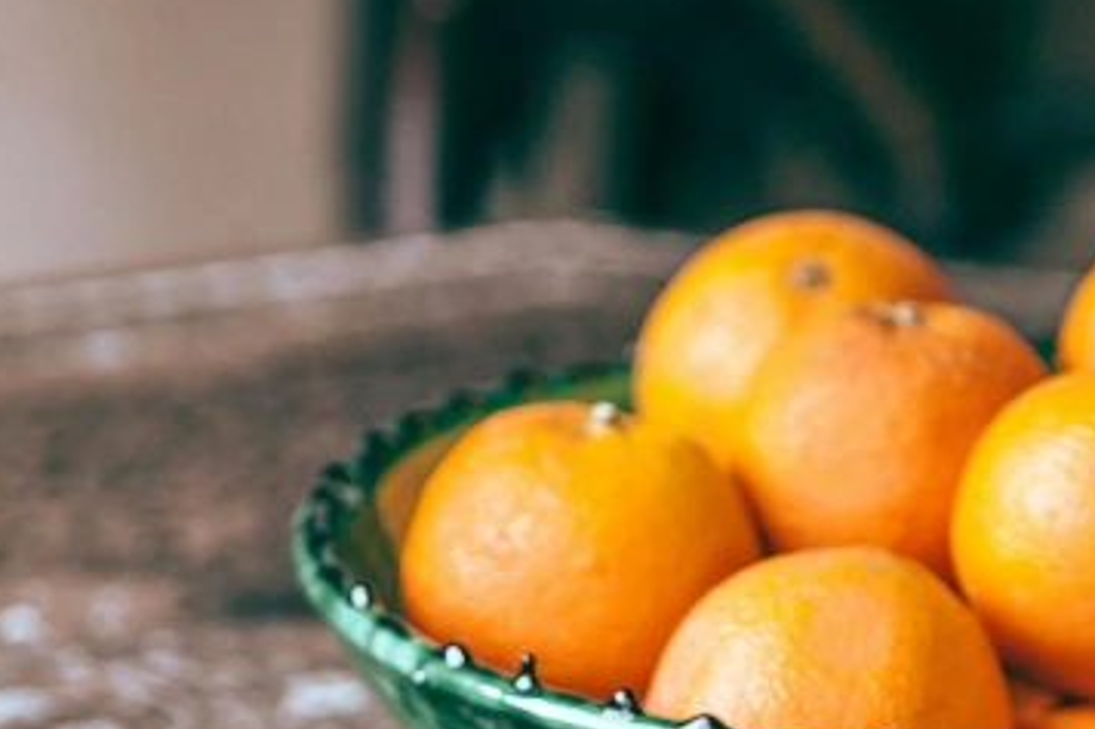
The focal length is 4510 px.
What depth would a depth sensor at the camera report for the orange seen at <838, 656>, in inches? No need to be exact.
34
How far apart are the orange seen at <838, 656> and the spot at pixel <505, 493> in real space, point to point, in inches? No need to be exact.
3
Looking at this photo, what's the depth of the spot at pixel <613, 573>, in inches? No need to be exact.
36
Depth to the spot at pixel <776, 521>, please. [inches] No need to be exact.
37
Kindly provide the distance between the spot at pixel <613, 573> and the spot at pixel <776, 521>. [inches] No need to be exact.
2
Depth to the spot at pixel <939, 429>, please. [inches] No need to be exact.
36
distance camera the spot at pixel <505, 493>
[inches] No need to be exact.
36
